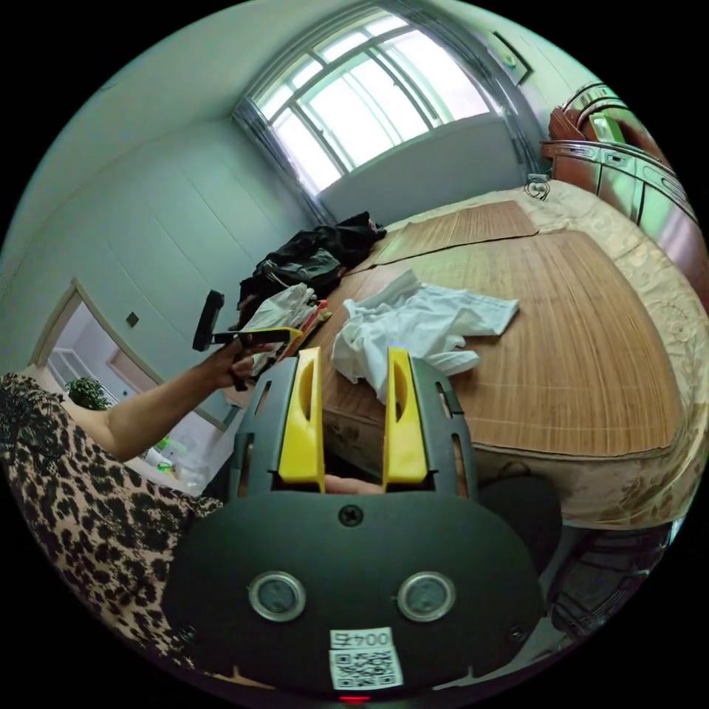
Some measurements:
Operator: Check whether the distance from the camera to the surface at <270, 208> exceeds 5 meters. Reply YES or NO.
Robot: NO.
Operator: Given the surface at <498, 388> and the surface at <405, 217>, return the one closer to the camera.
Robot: The surface at <498, 388>.
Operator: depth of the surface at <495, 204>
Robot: Approx. 0.96 meters.
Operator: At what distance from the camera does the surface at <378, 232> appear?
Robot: Approx. 1.54 meters.
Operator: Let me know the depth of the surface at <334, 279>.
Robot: Approx. 1.22 meters.
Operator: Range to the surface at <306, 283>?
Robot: Approx. 1.17 meters.
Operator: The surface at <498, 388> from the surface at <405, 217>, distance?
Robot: Approx. 2.76 meters.
